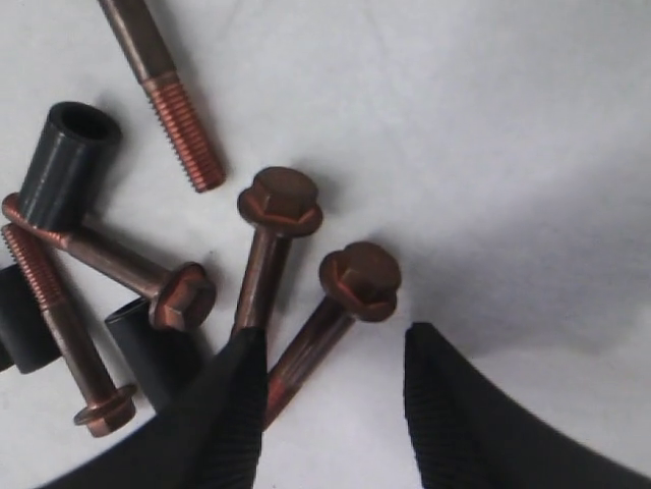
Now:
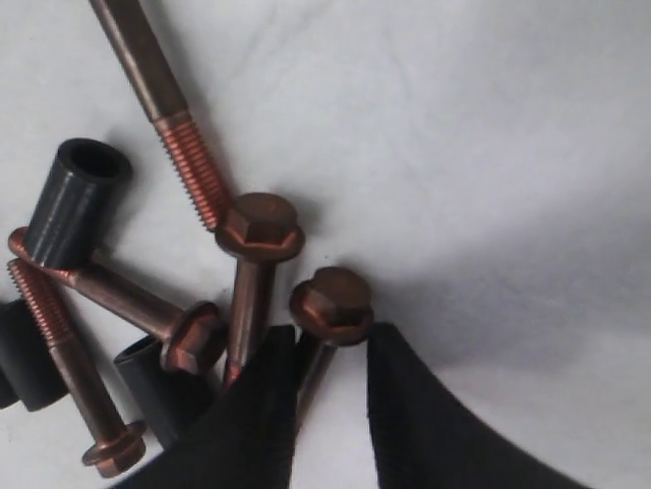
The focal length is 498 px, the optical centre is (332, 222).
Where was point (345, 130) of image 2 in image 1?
[326, 91]
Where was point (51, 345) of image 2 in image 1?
[43, 308]
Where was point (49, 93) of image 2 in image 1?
[40, 58]
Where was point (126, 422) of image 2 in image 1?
[117, 385]
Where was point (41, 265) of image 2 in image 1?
[33, 227]
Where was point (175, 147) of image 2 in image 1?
[163, 107]
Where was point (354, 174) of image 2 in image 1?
[335, 135]
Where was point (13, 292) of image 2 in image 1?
[7, 258]
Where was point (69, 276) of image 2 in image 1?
[61, 239]
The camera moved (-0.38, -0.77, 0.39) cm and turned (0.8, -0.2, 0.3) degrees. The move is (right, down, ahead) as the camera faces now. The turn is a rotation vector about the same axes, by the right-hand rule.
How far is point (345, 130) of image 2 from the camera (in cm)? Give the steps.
Match in image 1: (326, 91)
Lens distortion: small
With the camera's turn undone = (326, 91) rotated by (-0.8, 0.2, -0.3) degrees = (327, 98)
Parallax in y = 98 - 130 = -32 px
Pixels from centre = 98 - 222 = -124 px
Depth = (focal length × move down - pixels from centre × move ahead) / parallax = (498 × (-0.77) - (-124) × 0.39) / (-32) = (-383.46 - (-48.36)) / (-32) = -335.1 / (-32) = 10.5 cm
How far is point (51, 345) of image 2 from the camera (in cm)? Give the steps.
Match in image 1: (43, 308)
Lens distortion: small
With the camera's turn undone = (43, 308) rotated by (-0.8, 0.2, -0.3) degrees = (45, 317)
Parallax in y = 317 - 345 = -28 px
Pixels from centre = 317 - 222 = 95 px
Depth = (focal length × move down - pixels from centre × move ahead) / parallax = (498 × (-0.77) - 95 × 0.39) / (-28) = (-383.46 - 37.05) / (-28) = -420.51 / (-28) = 15.0 cm
